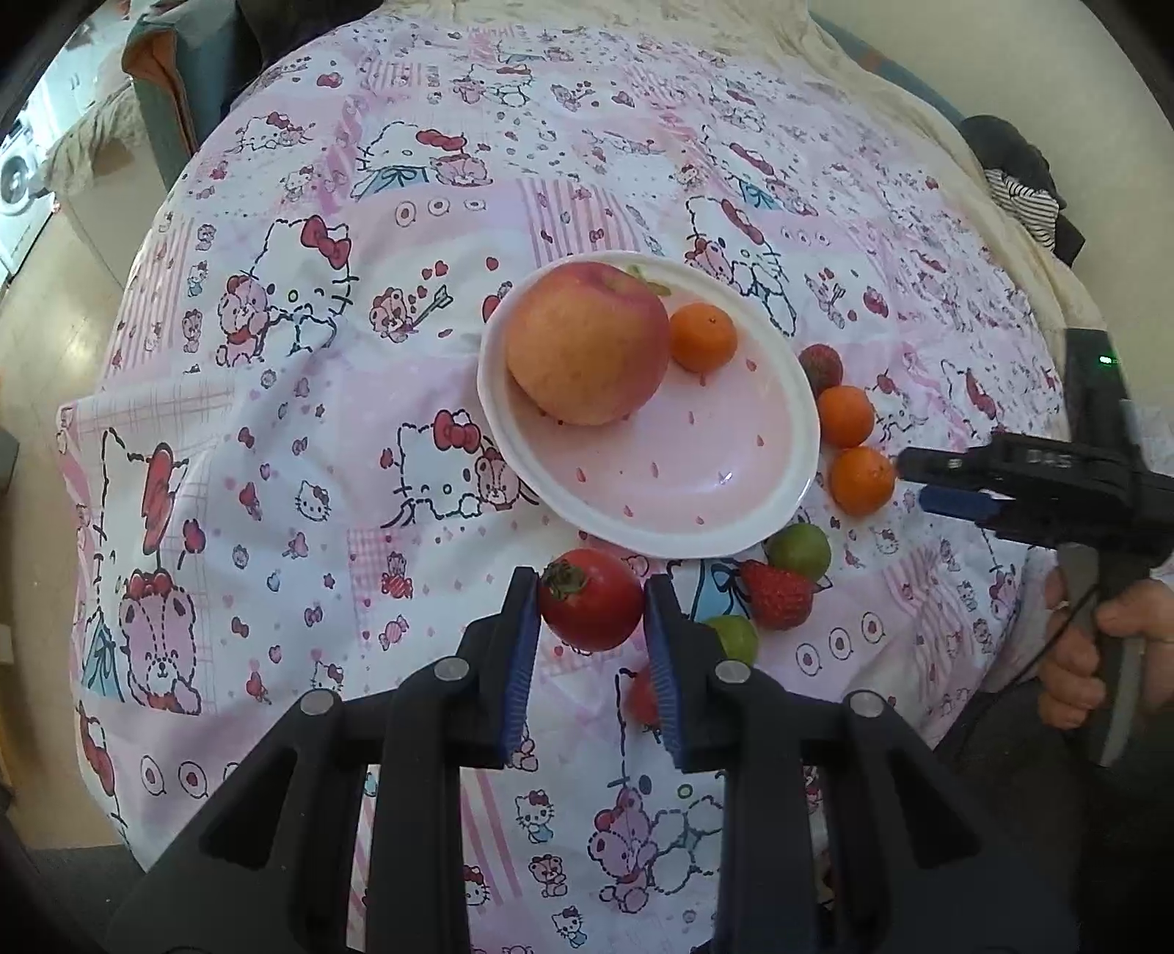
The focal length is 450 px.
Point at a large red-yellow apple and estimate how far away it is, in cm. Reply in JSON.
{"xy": [588, 329], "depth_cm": 18.3}
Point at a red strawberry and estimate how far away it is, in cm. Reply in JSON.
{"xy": [780, 594], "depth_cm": 19.5}
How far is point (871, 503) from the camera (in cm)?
23.9
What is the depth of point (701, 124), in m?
0.377
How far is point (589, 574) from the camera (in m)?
0.114
